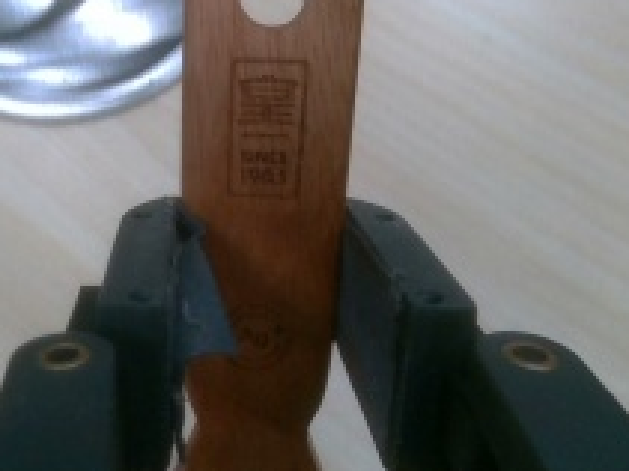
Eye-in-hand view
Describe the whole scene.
Two dark gripper fingers hold a flat brown wooden piece with a stamped mark and a hole near its top end. Behind it is a pale surface with a light wood-like grain. Part of a shiny silver, rounded metal object shows in the top left corner.
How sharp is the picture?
Soft and slightly blurry
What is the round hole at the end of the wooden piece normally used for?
It is normally used for hanging the item on a hook.
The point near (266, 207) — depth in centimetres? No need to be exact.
9 cm
